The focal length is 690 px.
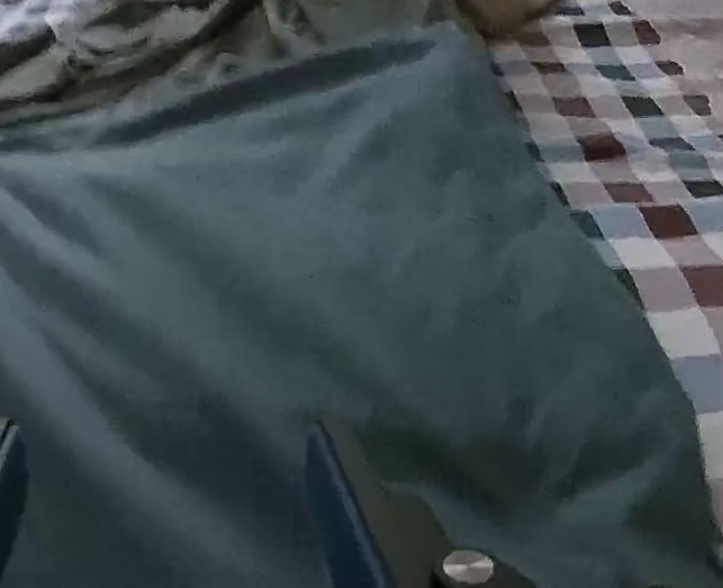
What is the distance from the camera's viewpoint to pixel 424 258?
237 millimetres

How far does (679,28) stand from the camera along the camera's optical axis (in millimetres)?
483

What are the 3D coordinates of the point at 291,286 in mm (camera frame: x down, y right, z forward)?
(-3, -23, 227)

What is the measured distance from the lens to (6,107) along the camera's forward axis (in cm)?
43.1

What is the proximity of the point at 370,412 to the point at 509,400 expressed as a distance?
4.1 centimetres

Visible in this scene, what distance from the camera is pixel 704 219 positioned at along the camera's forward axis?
297mm

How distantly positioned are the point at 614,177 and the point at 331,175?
0.571 ft

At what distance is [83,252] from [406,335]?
0.125 metres

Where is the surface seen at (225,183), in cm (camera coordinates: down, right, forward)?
(-4.4, -5.4, 27.0)

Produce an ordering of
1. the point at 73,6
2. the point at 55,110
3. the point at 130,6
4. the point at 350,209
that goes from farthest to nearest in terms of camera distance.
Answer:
1. the point at 73,6
2. the point at 130,6
3. the point at 55,110
4. the point at 350,209

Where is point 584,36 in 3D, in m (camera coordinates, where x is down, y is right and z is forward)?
(-0.186, 0.178, 0.482)

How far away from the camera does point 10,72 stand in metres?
0.468

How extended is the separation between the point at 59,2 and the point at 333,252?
0.577 metres

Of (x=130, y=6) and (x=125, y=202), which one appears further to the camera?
(x=130, y=6)

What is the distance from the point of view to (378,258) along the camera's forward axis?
23.7 cm

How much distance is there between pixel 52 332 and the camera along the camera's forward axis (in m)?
0.217

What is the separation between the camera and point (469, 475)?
18.4cm

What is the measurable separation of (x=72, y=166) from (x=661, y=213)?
0.898 ft

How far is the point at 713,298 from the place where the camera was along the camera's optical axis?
254mm

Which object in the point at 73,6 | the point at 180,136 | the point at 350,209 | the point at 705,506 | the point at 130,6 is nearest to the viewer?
the point at 705,506

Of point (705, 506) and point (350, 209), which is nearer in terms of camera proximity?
point (705, 506)

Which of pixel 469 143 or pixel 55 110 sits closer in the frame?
pixel 469 143

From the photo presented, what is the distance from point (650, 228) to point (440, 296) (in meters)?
0.132
